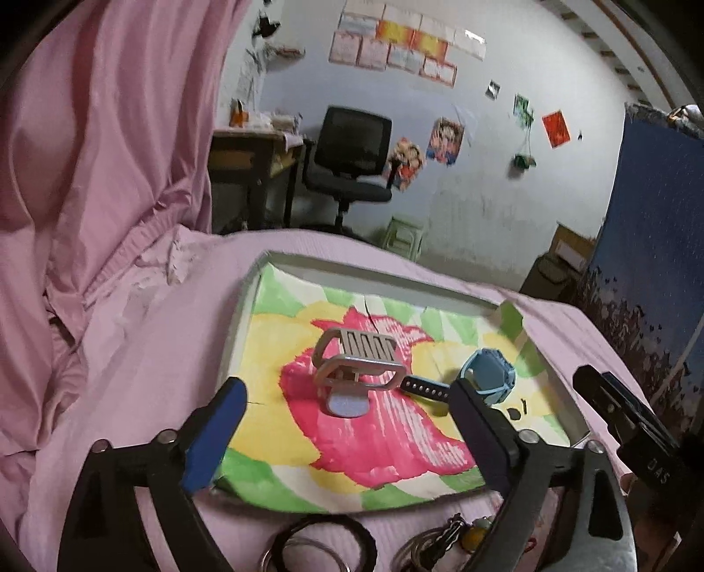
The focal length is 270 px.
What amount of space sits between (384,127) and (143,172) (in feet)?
4.960

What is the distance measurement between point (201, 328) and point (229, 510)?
154 millimetres

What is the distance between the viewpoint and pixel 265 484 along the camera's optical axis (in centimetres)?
10.4

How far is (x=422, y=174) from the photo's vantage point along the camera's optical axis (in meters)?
1.805

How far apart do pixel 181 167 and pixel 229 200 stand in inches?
38.35

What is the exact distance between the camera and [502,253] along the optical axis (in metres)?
2.189

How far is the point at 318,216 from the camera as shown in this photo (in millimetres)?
1935

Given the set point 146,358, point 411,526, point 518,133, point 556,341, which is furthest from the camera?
point 518,133

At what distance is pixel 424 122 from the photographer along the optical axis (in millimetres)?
1578

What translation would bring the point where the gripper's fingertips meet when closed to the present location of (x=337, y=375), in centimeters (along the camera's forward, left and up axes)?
(5.0, 0.7, -1.2)

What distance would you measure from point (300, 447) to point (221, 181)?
853mm

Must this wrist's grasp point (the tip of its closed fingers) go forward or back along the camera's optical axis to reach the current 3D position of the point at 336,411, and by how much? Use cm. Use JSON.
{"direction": "forward", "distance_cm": 4.8}

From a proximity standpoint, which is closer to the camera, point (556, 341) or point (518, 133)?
point (556, 341)

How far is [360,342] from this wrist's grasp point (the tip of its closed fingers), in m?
0.046

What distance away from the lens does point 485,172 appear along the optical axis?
1.782 meters

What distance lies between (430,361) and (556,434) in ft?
0.576

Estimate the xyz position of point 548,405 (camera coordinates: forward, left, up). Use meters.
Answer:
(0.241, -0.238, -0.117)

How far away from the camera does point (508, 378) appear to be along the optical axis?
0.681ft

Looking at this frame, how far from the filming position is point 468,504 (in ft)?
0.455

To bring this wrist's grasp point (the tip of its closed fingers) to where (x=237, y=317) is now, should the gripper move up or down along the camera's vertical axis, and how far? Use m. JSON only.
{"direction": "up", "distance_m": 0.027}

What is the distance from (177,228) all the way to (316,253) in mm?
388

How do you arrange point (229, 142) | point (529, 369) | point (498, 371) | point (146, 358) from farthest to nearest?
point (229, 142) → point (529, 369) → point (498, 371) → point (146, 358)

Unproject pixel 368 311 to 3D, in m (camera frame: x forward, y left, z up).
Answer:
(0.296, -0.023, -0.006)

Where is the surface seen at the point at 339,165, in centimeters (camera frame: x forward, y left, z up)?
(158.1, 5.7, 90.8)

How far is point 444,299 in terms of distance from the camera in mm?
350

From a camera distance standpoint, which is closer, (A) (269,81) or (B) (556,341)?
(B) (556,341)

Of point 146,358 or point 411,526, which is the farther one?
point 146,358
